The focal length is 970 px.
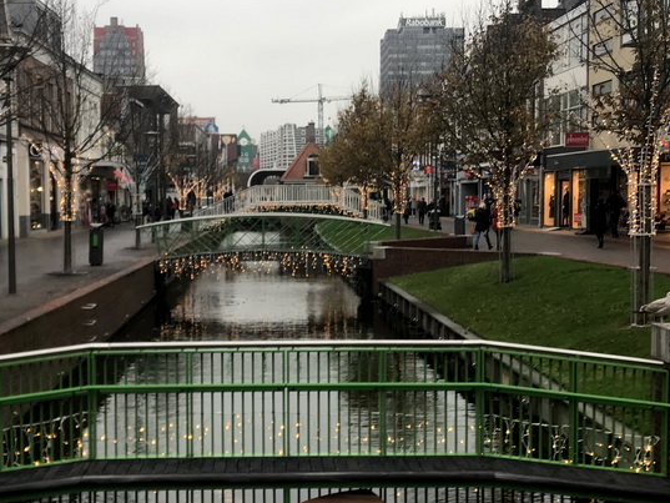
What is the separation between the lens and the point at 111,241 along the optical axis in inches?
1671

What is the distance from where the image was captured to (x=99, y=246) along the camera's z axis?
2728 centimetres

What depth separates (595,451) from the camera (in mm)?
9699

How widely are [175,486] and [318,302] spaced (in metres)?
22.5

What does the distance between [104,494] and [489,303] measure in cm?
1275

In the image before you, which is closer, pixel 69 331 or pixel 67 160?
pixel 69 331

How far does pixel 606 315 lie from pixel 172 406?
9060 mm

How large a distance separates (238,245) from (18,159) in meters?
12.0

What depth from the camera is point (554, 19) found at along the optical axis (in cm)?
5633

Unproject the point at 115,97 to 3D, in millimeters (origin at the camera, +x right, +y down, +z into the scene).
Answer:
(-8432, -5886, 37094)

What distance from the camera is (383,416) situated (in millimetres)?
9188

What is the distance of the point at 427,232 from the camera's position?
41.2 metres

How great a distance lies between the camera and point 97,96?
200 feet

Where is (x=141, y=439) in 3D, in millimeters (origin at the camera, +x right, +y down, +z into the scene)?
(-1871, 1822, 9291)

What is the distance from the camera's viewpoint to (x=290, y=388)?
924cm

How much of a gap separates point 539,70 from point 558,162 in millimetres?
23031

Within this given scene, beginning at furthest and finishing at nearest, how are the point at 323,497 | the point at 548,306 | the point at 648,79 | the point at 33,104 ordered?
the point at 33,104, the point at 548,306, the point at 648,79, the point at 323,497

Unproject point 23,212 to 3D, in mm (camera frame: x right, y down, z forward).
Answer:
(-15217, -1890, 46790)

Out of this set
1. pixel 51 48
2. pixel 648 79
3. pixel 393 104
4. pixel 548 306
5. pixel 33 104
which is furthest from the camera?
pixel 393 104

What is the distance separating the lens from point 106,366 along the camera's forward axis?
936cm

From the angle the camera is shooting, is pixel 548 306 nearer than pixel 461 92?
Yes

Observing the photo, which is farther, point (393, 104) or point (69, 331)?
point (393, 104)

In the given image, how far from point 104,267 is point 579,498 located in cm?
1960
